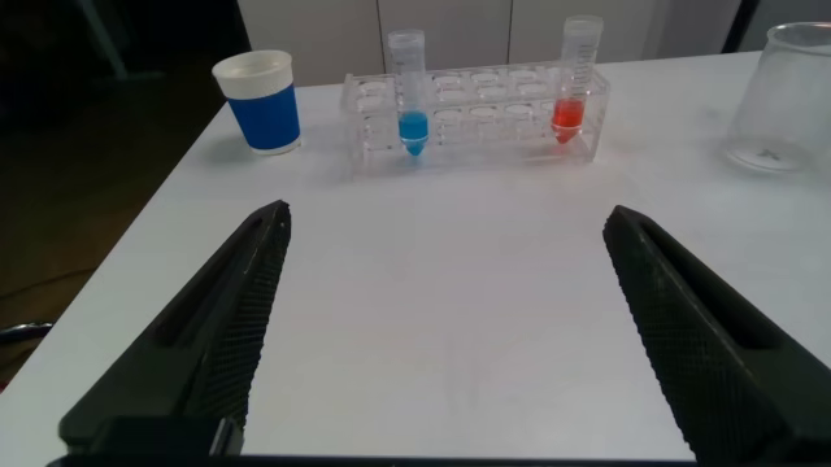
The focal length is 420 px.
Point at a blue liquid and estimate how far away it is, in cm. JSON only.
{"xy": [413, 129], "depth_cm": 39.5}
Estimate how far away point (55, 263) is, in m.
1.51
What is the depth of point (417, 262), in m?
0.32
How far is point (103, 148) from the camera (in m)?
2.15
